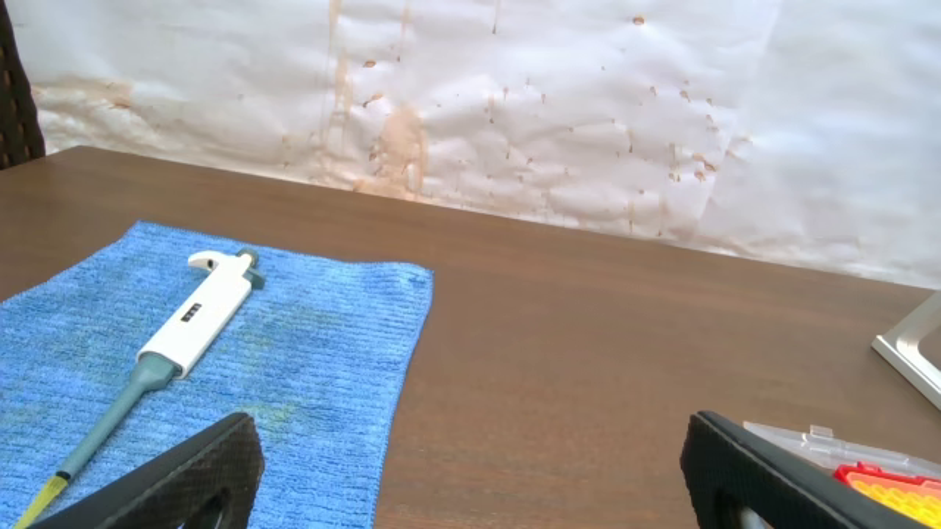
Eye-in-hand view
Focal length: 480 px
| sideways alignment to the blue cloth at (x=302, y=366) | left: 125 mm |
| forward gap from the gripper tips along the approach axis to the blue cloth | 191 mm |
| L/R of the pipette w.r.t. gripper | left |
| gripper approach offset of the pipette | 163 mm |
